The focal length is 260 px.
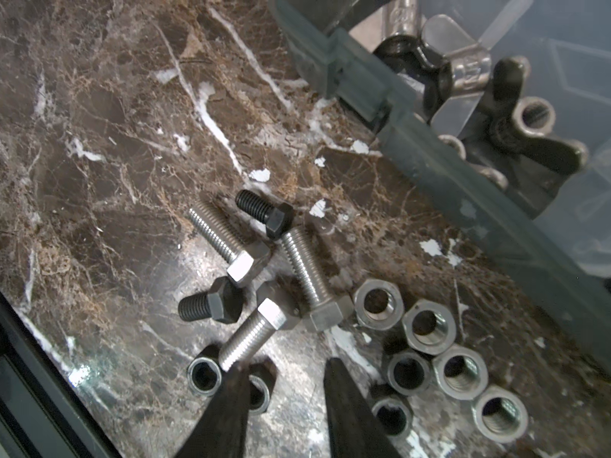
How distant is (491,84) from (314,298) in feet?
0.423

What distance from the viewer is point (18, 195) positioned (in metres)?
0.163

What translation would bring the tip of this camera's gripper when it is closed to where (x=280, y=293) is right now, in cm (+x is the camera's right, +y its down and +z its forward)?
(-0.6, -1.8, 4.1)

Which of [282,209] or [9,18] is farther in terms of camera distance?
[9,18]

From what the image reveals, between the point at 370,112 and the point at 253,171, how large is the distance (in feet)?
0.239

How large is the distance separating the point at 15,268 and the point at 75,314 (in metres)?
0.055

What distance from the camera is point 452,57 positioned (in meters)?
0.126

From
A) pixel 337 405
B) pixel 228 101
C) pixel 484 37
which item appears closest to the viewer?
pixel 337 405

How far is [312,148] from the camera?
149mm

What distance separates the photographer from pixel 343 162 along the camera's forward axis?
0.483 ft

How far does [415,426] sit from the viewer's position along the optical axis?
0.143 m

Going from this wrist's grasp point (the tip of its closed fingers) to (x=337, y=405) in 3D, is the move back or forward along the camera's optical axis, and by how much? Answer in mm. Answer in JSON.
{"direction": "back", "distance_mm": 20}

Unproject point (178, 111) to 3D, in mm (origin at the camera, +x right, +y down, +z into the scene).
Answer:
(-80, -69, 155)

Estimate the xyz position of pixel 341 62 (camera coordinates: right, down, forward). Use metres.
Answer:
(0.014, -0.061, 0.102)

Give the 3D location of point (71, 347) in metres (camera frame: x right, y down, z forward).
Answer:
(-0.154, 0.073, 0.159)

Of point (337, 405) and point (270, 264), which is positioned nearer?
point (337, 405)

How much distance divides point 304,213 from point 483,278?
0.323 ft

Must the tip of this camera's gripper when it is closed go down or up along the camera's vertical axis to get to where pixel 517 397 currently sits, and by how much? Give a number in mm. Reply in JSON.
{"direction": "down", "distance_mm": 24}

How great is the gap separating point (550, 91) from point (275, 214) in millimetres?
132

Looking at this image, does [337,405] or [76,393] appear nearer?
[337,405]

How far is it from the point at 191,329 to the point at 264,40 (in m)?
0.169

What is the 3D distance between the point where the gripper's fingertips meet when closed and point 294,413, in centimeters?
7.2

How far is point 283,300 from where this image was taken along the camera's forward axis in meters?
0.133

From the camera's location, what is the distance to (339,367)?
3.46 inches

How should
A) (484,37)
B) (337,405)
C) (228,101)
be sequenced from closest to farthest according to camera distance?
(337,405) → (484,37) → (228,101)

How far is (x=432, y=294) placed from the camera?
0.143 m

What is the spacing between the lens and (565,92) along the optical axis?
0.115m
